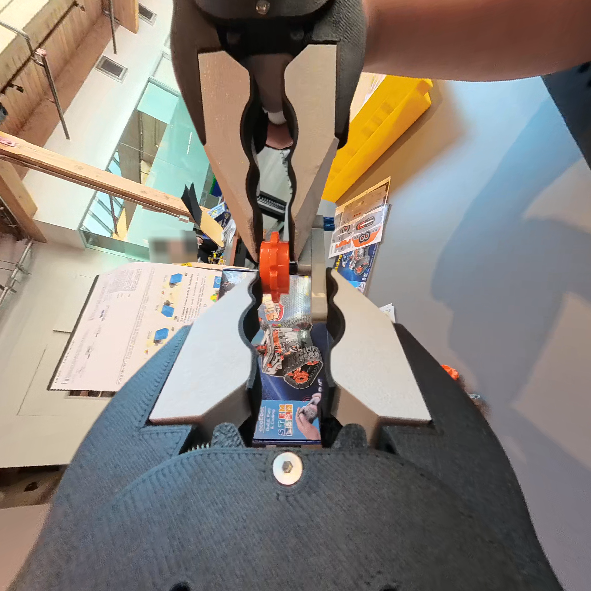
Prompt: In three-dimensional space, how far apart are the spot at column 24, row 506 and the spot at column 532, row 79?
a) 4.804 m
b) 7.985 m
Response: b

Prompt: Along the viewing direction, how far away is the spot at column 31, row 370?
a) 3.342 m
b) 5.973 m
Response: a

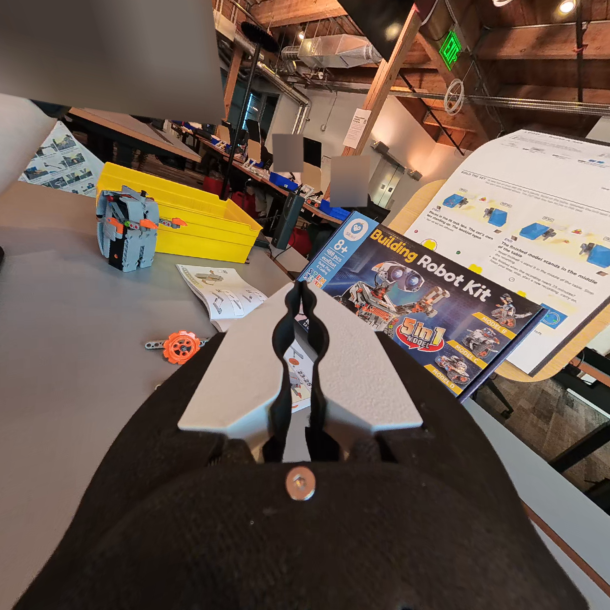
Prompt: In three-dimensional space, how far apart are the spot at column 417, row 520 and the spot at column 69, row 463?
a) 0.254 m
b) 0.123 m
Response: a

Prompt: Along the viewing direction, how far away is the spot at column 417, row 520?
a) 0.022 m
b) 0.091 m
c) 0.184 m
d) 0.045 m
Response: d

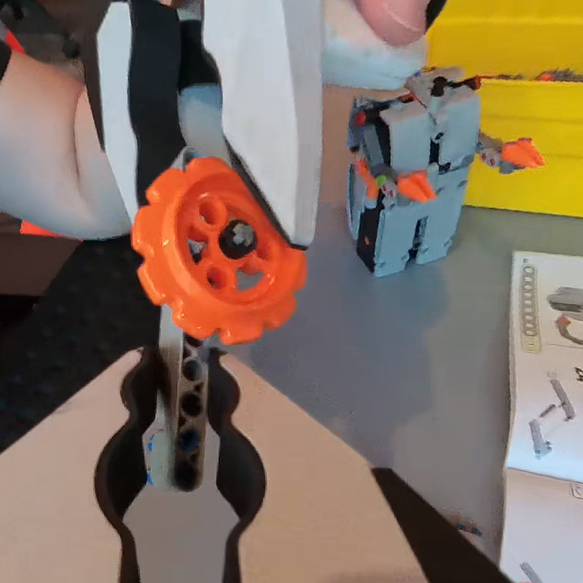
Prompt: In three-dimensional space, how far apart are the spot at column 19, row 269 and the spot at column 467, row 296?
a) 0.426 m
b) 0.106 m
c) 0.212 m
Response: a

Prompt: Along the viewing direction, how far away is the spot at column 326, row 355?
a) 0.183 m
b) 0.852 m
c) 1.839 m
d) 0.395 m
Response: d

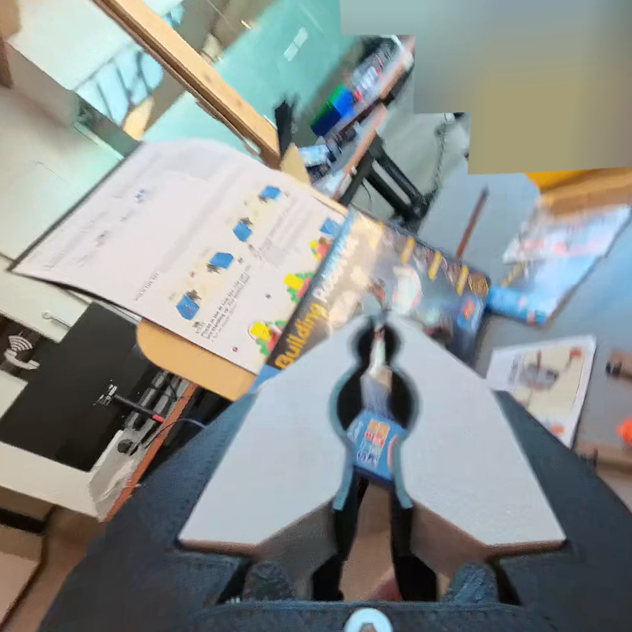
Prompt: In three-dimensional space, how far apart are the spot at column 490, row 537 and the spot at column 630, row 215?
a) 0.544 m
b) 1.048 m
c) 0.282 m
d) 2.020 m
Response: a

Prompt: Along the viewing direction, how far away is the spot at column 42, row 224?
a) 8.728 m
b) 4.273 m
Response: b

